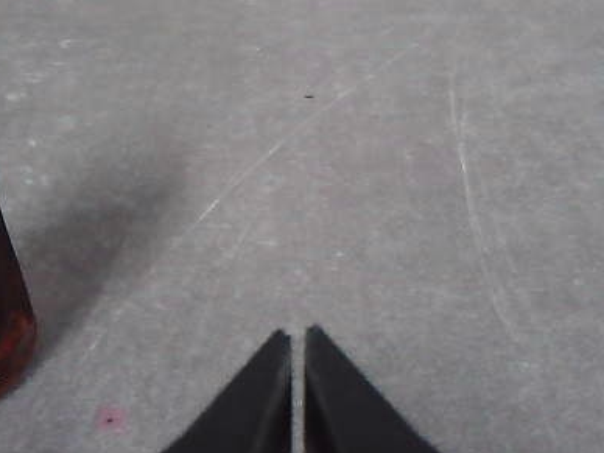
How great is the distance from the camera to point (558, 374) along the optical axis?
272 mm

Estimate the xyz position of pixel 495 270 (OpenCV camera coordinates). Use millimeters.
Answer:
(88, 20, 320)

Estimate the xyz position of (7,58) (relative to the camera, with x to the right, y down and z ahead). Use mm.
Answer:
(-208, -119, 489)

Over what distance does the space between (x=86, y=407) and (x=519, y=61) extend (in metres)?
0.387

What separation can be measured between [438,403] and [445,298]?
0.057m

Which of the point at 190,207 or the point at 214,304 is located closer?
the point at 214,304

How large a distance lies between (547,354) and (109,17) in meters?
0.429

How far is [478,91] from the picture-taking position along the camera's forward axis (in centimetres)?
46.4

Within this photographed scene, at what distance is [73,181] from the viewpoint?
368mm

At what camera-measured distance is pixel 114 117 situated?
42.6 centimetres

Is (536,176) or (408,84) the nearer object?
(536,176)

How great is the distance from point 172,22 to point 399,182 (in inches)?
10.73

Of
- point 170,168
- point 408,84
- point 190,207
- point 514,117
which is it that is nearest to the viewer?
point 190,207

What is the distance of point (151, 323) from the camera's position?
0.947 feet

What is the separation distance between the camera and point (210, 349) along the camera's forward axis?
0.914ft

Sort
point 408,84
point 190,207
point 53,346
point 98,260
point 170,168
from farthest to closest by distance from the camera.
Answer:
point 408,84 > point 170,168 > point 190,207 > point 98,260 > point 53,346

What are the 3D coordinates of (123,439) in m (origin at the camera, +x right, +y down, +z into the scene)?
(-0.061, 0.073, 0.245)

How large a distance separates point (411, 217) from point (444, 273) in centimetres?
4.3

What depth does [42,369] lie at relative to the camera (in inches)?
10.57

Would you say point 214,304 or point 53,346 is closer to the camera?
point 53,346

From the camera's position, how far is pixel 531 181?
0.379 meters

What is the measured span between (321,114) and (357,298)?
16.5cm

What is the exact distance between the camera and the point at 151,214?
0.347 m
